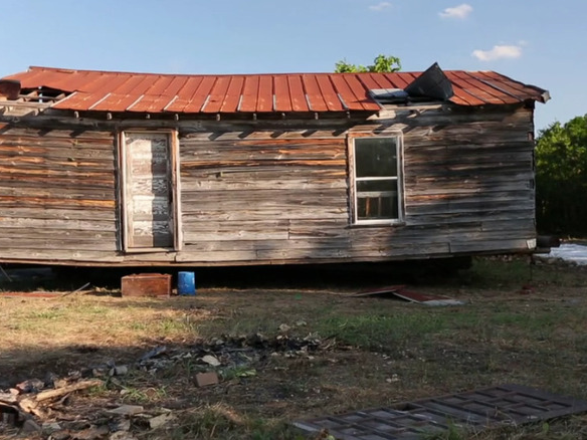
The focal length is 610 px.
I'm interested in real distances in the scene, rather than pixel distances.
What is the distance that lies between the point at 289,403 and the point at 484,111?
26.3ft

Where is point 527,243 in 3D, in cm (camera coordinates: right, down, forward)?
(424, 43, 1096)

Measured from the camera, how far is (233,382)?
4867 mm

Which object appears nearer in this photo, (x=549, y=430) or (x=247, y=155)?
(x=549, y=430)

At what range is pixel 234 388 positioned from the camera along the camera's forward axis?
15.5ft

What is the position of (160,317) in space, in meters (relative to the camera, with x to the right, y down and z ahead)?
(-1.73, 1.28, 8.10)

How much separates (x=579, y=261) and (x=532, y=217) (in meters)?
4.49

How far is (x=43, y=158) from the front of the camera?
10915 millimetres

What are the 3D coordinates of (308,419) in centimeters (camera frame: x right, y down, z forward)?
(10, 129, 397)

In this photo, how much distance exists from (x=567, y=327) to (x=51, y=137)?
8771 millimetres

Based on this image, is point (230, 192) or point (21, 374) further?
point (230, 192)

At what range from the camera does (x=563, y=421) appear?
382cm

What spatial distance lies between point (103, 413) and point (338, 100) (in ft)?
27.2

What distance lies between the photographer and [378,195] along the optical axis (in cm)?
1110

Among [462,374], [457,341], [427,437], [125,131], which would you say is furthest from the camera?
[125,131]

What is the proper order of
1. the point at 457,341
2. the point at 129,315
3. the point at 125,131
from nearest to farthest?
the point at 457,341 < the point at 129,315 < the point at 125,131

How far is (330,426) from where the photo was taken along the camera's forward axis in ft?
12.4

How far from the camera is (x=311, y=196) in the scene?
10997 mm

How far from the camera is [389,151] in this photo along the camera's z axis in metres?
11.0

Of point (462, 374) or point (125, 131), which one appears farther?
point (125, 131)

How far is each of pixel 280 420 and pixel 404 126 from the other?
786 cm

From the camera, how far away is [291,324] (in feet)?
23.8

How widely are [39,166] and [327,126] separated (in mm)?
5073
